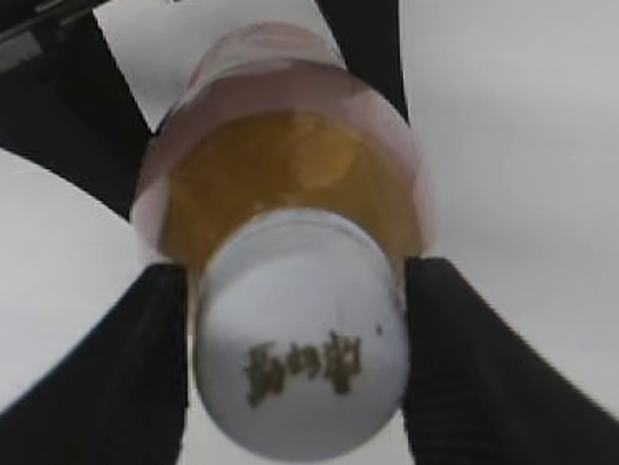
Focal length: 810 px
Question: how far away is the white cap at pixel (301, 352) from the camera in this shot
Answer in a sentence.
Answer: From where the picture was taken, the white cap at pixel (301, 352) is about 4.2 inches away.

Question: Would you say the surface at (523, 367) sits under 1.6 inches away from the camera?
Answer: No.

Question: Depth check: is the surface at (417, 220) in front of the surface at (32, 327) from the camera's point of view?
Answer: Yes.

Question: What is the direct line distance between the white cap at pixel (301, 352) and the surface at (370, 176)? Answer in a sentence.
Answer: The distance of the white cap at pixel (301, 352) from the surface at (370, 176) is about 1.8 inches.

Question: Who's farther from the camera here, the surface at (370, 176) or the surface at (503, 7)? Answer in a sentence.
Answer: Of the pair the surface at (370, 176) and the surface at (503, 7), the one farther out is the surface at (503, 7).

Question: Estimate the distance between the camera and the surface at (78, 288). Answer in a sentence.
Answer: The surface at (78, 288) has a depth from the camera of 12.3 inches.

